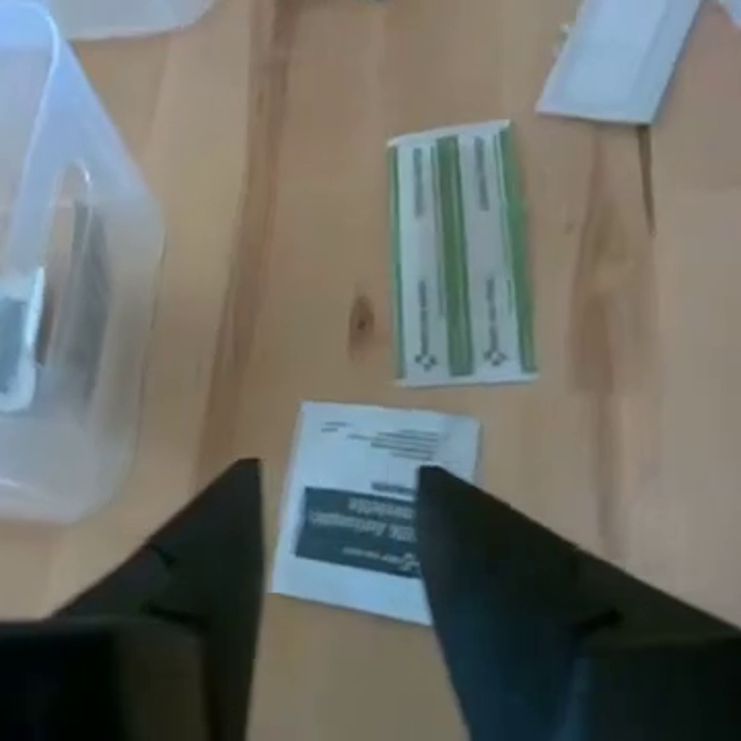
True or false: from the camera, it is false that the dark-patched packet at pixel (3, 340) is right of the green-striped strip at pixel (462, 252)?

True.

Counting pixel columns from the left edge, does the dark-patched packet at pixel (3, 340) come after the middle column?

No.

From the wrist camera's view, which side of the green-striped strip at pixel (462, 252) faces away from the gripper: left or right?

Right.

